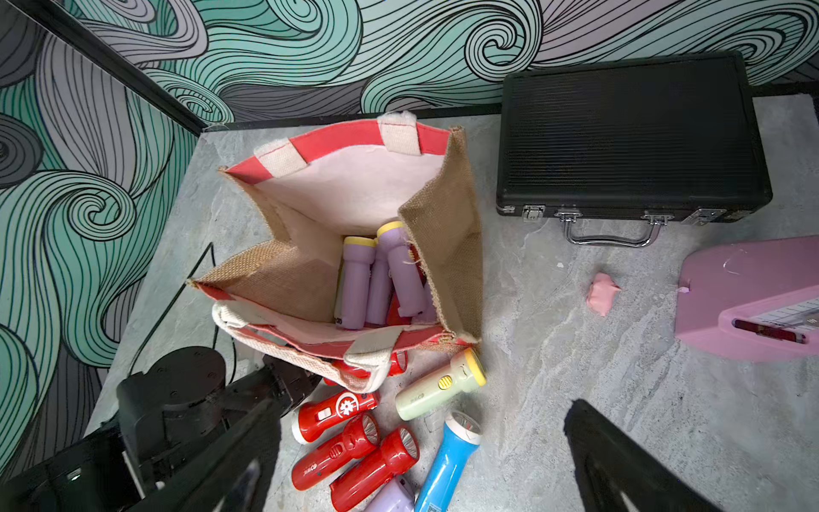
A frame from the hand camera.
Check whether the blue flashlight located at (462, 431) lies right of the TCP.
Yes.
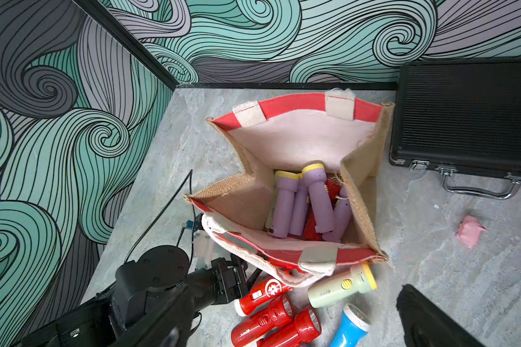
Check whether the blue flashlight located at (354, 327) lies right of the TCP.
Yes.
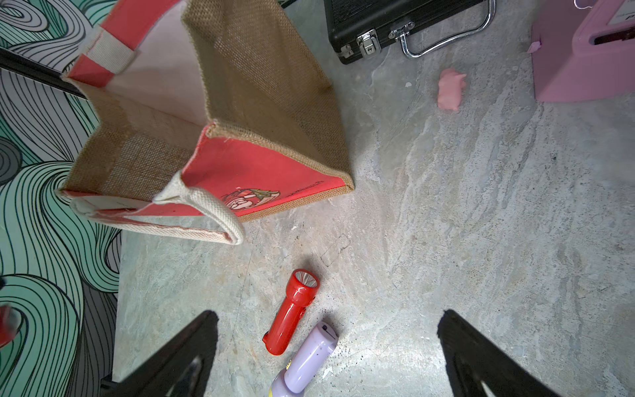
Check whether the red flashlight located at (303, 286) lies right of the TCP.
No.
